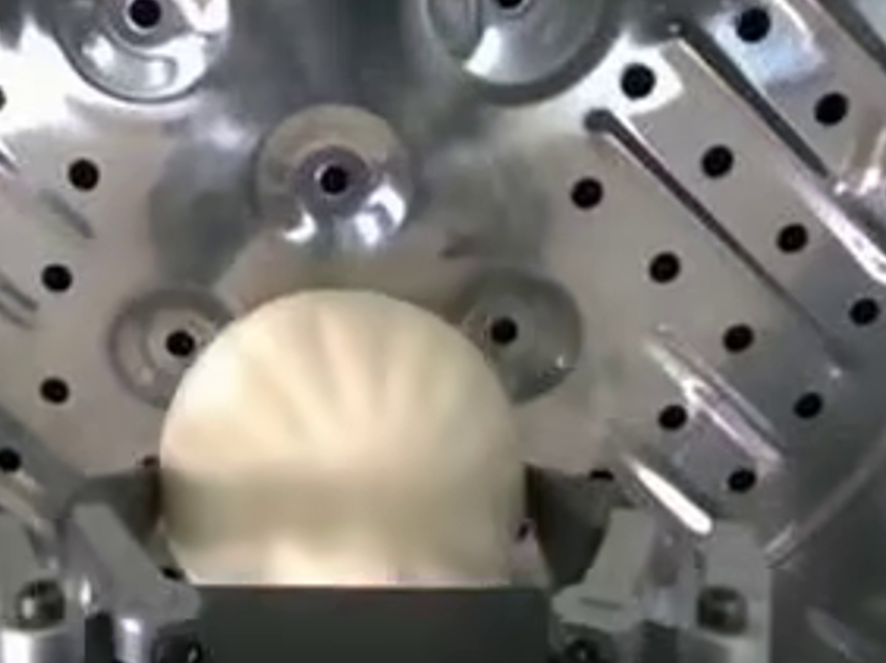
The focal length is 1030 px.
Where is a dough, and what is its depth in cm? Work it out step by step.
Position in the image: (337, 435)
Edge pixels: (164, 439), (516, 439)
Span in the image = 516 - 164 = 352 px
Actual span ≈ 7.9 cm
Distance = focal length · actual span / span in the image = 1030 · 7.9 / 352 = 23.1 cm
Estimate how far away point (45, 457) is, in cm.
24.4
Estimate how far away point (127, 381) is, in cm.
23.6
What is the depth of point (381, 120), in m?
0.211
